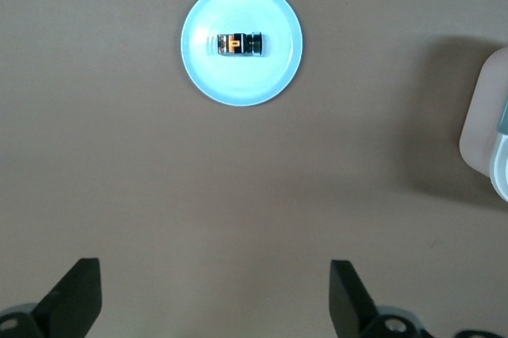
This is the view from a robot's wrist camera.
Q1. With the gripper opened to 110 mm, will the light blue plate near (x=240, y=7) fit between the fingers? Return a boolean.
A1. False

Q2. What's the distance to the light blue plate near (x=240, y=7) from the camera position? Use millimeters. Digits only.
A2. 591

